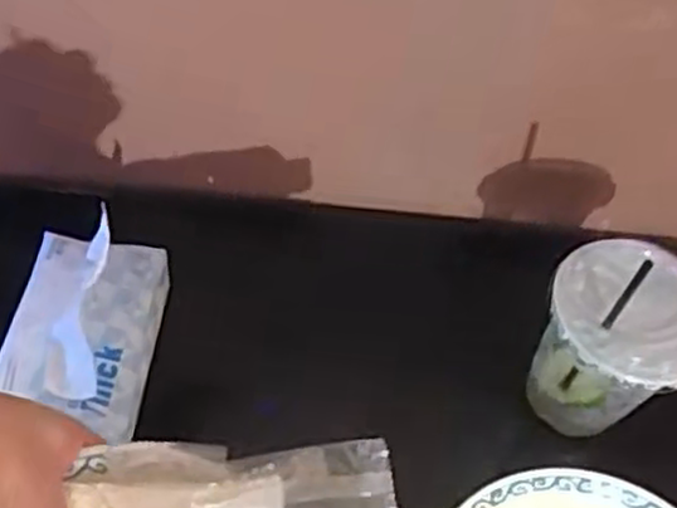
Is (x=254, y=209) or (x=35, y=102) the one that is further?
(x=254, y=209)

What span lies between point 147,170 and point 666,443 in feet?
1.41

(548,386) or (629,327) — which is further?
(548,386)

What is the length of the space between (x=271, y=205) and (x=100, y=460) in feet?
1.16

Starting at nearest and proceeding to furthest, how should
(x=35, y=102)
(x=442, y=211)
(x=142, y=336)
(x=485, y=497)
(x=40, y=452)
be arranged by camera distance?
(x=40, y=452)
(x=485, y=497)
(x=142, y=336)
(x=35, y=102)
(x=442, y=211)

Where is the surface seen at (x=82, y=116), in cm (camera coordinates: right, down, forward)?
(-18.8, -10.1, 62.7)

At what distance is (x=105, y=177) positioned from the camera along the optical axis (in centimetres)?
68.2

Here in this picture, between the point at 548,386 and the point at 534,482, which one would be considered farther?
the point at 548,386

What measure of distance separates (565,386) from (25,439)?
0.37 meters

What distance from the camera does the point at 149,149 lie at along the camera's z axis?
25.92 inches

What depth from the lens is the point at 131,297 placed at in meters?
0.57

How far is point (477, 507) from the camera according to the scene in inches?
19.72

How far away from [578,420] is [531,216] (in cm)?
18.4

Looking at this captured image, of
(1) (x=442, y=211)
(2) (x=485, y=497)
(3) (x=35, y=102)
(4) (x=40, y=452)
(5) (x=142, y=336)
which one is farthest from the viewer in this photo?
(1) (x=442, y=211)

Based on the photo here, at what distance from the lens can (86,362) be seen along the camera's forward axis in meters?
0.50

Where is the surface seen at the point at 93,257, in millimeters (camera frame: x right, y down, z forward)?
(-160, 2, 564)

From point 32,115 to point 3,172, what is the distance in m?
0.08

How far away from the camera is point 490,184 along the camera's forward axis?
2.212 ft

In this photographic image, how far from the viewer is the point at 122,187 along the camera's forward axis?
695 millimetres

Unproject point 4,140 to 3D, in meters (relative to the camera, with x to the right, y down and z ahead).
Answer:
(-0.256, -0.087, 0.651)

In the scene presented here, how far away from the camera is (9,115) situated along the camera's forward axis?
2.066ft

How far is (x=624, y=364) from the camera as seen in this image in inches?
19.92

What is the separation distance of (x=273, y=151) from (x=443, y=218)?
153 mm
